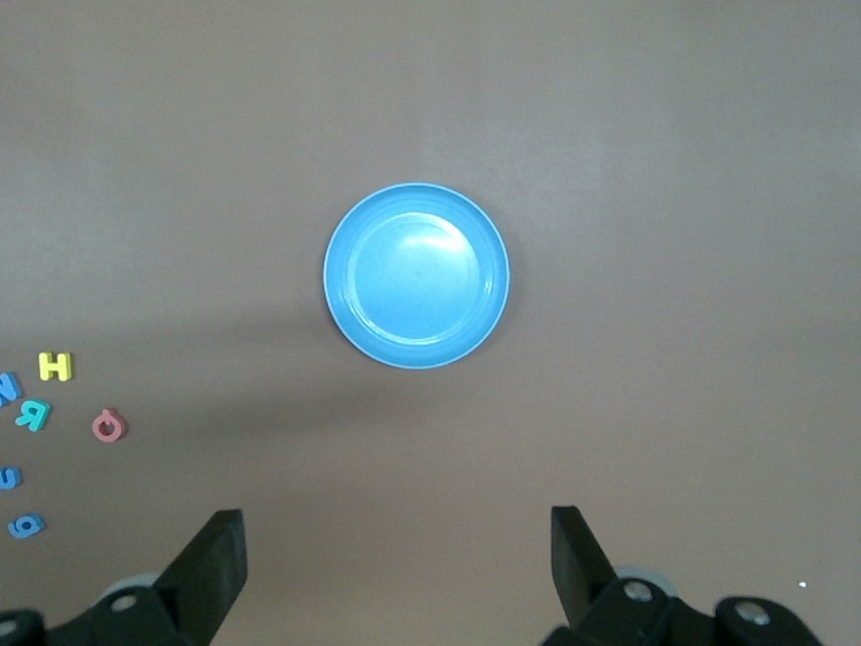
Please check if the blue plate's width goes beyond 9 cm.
yes
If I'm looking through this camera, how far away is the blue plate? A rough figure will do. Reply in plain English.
About 57 cm from the camera.
